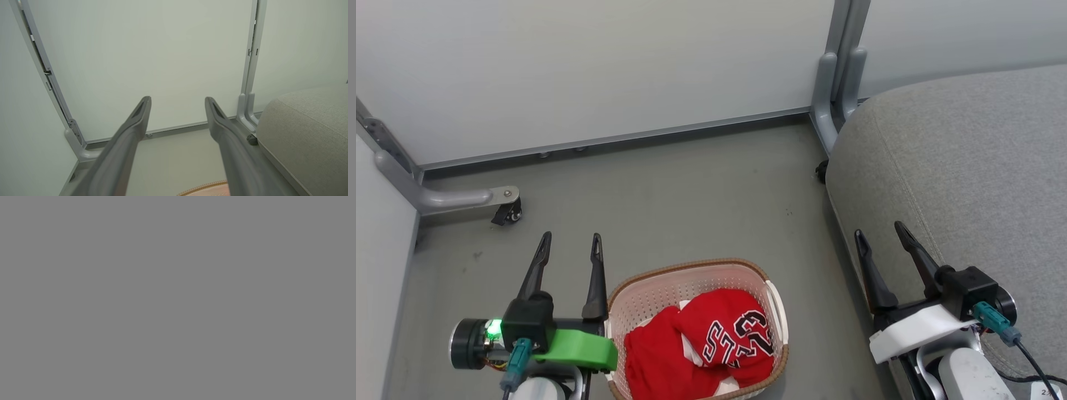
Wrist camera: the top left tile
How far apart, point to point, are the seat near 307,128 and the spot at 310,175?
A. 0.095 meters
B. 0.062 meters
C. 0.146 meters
C. 0.146 meters
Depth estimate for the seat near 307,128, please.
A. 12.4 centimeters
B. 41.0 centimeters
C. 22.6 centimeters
B. 41.0 centimeters
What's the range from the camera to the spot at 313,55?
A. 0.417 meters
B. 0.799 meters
B. 0.799 meters
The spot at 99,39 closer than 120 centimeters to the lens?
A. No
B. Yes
B. Yes
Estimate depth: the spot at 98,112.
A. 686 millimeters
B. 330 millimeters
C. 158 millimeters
A. 686 millimeters
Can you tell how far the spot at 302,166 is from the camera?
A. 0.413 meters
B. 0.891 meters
A. 0.413 meters
